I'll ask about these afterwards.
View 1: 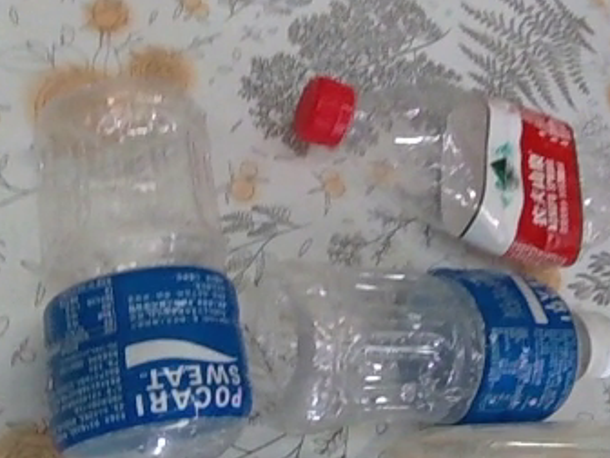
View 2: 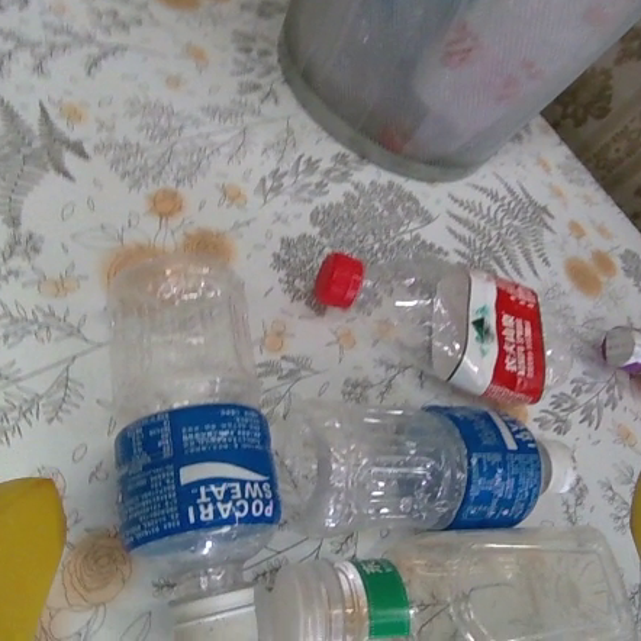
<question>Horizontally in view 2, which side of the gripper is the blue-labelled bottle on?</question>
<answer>left</answer>
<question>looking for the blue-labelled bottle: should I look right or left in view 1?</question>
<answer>left</answer>
